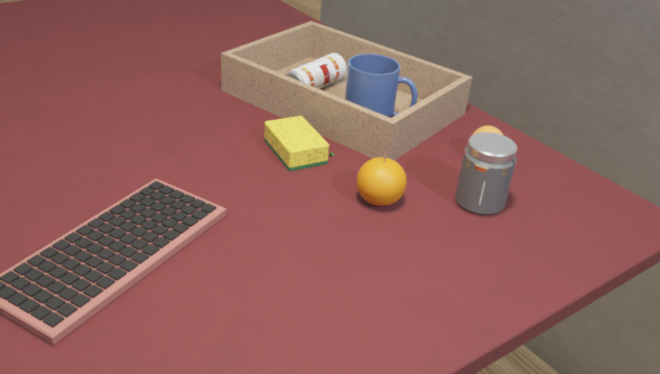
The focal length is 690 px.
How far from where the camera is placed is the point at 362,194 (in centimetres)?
100.1

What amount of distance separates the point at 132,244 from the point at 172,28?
809 mm

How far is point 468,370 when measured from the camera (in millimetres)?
779

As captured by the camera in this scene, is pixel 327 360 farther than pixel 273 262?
No

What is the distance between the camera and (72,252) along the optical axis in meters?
0.853

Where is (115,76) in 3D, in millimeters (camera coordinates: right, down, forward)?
(-410, -211, 1322)

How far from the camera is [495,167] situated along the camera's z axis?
0.968 meters

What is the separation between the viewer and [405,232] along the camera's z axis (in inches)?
38.10

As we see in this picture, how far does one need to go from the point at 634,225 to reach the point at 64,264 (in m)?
0.795

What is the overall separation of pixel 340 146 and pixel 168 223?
353mm

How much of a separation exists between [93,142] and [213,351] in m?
0.501

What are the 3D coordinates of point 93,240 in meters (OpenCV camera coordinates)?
(-0.302, 0.068, 0.880)

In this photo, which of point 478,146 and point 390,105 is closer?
point 478,146

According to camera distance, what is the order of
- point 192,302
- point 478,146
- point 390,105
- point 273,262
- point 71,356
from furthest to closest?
point 390,105, point 478,146, point 273,262, point 192,302, point 71,356

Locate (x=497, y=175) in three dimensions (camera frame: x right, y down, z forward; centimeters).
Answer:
(23.7, -1.6, 97.5)

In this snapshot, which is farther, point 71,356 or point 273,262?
point 273,262

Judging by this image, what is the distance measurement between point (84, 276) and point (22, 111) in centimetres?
49.3

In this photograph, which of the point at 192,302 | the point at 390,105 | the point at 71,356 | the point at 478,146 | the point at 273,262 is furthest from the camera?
the point at 390,105

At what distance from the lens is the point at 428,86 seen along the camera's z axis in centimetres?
130.9

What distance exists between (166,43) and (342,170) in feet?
1.976

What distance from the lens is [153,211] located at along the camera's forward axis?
937mm

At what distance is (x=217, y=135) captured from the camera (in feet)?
3.801

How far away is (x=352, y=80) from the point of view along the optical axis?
115.6 centimetres
